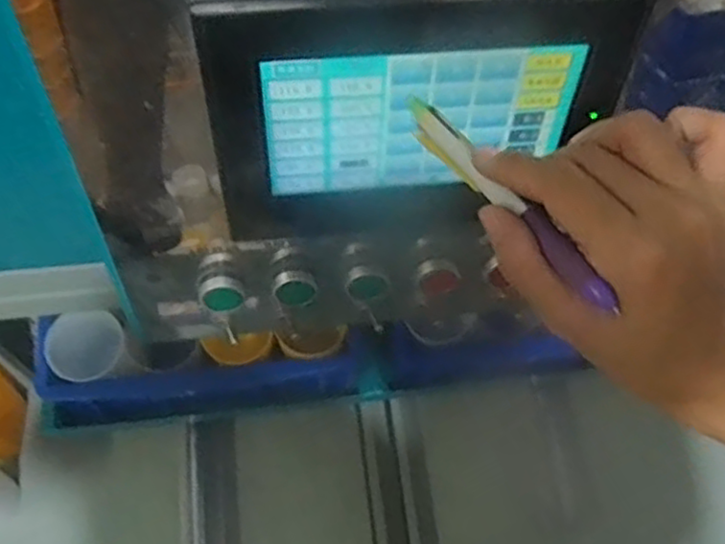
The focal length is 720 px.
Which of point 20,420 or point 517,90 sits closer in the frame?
point 517,90

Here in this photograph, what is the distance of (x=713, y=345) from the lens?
287mm

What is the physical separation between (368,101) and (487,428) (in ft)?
1.54

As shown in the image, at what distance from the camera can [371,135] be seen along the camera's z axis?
0.36 meters

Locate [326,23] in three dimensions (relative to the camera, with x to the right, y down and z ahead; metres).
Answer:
(-0.015, -0.107, 0.310)

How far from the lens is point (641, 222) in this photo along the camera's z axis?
266 millimetres

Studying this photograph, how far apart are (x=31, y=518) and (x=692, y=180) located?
674 millimetres

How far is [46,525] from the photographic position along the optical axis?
0.70m

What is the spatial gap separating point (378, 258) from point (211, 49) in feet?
0.59

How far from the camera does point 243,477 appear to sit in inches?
27.98

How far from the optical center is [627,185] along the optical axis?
10.90 inches

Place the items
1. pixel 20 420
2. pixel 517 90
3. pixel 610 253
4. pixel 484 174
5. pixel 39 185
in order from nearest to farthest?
pixel 610 253, pixel 484 174, pixel 517 90, pixel 39 185, pixel 20 420

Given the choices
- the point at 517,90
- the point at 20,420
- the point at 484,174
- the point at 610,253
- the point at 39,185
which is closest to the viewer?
the point at 610,253

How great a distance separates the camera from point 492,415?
2.400 feet

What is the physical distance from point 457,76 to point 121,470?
55.8 cm

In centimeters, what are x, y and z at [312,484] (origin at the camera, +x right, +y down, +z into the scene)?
(-5.0, 20.9, 71.2)

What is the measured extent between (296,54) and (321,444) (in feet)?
1.58

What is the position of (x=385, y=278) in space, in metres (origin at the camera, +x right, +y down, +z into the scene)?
(0.015, 0.004, 0.448)

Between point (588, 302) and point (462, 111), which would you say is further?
point (462, 111)

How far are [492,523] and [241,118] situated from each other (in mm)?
522

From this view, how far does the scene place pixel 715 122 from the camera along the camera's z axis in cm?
28.6

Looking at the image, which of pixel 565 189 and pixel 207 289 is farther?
pixel 207 289

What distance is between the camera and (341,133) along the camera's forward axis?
1.175 ft
